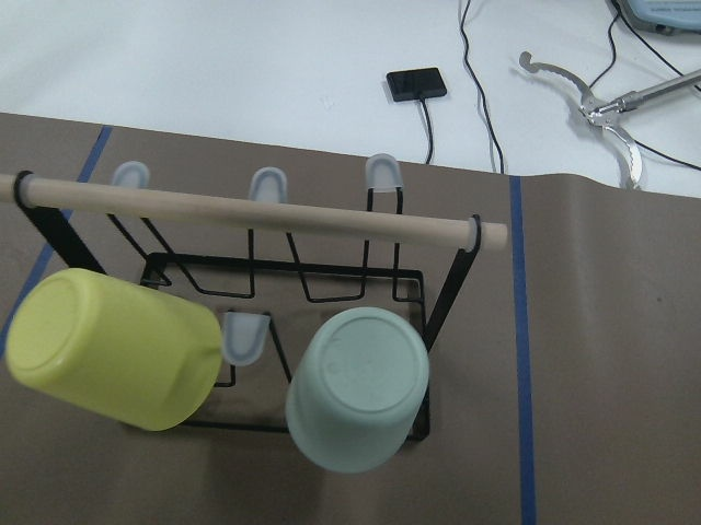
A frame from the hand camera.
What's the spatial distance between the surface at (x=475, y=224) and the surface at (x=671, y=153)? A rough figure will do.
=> I'd say 56 cm.
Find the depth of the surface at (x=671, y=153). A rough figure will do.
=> Approximately 65 cm.
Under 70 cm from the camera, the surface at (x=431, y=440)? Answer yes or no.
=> Yes
